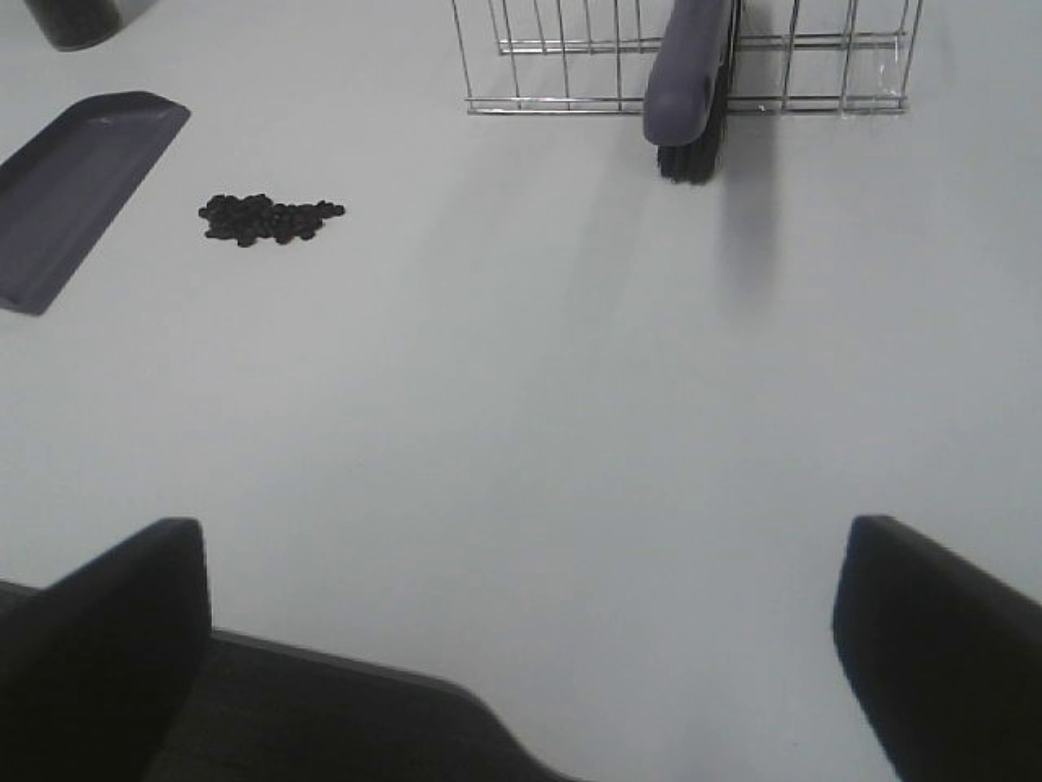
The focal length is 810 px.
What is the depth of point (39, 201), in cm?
59.8
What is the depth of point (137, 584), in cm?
9.9
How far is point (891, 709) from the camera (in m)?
0.106
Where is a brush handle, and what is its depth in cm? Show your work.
Position in the image: (681, 82)
Endpoints: (657, 61), (715, 77)
Apparent size = √((715 − 657)² + (77 − 61)²) = 60 px
True size ≈ 2.7 cm
Distance from the camera = focal length × true size ÷ apparent size = 810 × 2.7 ÷ 60 = 36.5 cm
